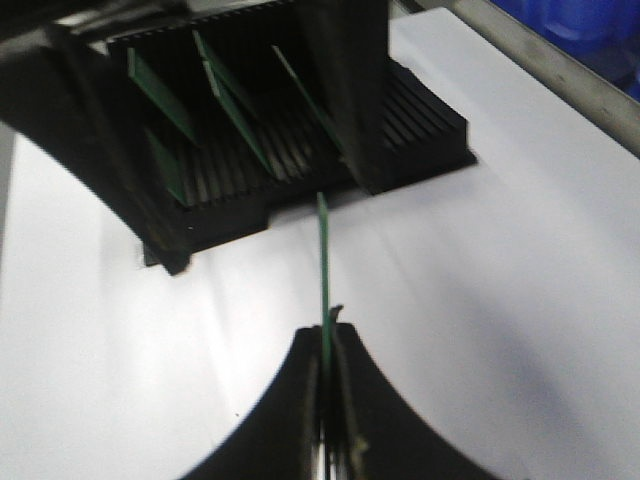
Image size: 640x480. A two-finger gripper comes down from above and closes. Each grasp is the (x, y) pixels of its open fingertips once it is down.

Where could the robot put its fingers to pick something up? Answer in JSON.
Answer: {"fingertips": [[306, 268], [346, 266]]}

